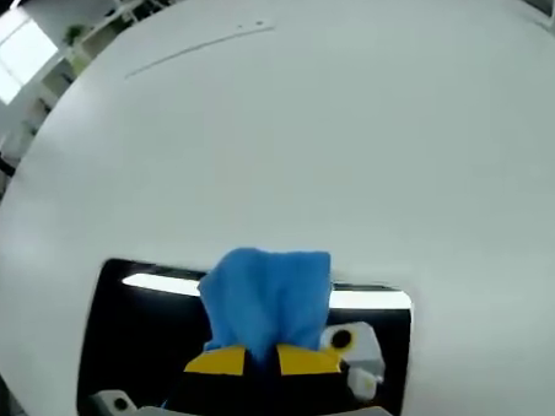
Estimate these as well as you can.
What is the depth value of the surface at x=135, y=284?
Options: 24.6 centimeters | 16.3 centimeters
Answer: 16.3 centimeters
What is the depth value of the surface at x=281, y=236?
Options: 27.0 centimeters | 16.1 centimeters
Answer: 16.1 centimeters
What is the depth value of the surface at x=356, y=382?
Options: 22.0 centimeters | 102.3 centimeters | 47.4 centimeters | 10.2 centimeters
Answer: 10.2 centimeters
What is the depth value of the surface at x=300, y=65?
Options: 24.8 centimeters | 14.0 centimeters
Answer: 24.8 centimeters
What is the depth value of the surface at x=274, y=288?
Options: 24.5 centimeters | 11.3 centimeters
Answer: 11.3 centimeters
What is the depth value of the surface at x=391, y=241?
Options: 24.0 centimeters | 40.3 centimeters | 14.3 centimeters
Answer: 14.3 centimeters
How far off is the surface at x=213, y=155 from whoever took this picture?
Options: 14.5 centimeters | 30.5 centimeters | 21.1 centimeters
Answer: 21.1 centimeters
